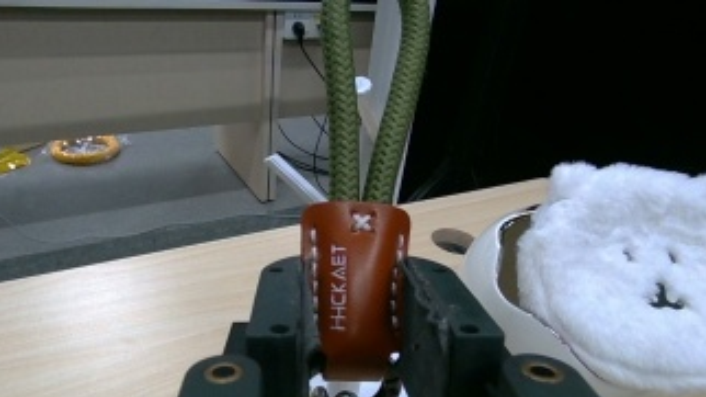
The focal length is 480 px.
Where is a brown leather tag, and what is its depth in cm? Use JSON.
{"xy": [356, 233], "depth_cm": 10.3}
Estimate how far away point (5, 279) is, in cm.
134.8
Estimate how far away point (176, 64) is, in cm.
139.9
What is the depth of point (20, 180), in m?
1.79
